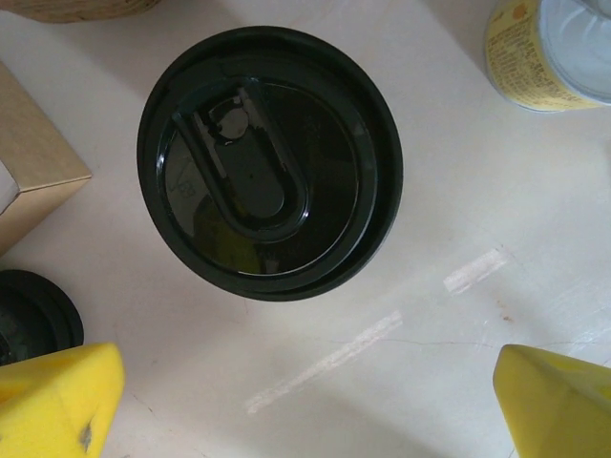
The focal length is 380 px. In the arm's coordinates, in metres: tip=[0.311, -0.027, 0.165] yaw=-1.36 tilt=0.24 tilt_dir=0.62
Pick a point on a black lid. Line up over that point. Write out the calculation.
Black lid: at (269, 162)
Spot straight below the gripper: (319, 297)
Error right in the image ≈ -0.015 m
Error up in the image ≈ 0.047 m
Image right, in the arm's axes = (cos(yaw), sin(yaw)) = (cos(-1.36), sin(-1.36)) = (0.209, -0.978)
Image up, in the arm's axes = (-sin(yaw), cos(yaw)) = (0.978, 0.209)
Move = error right × image right + error up × image up = -0.015 × (0.209, -0.978) + 0.047 × (0.978, 0.209) = (0.043, 0.024) m
Goal = tip + move = (0.311, -0.027) + (0.043, 0.024) = (0.354, -0.003) m
Length of the move = √(0.043² + 0.024²) = 0.049 m
Lined up to begin with (within 0.02 m)? 0.049 ≥ 0.02, so no
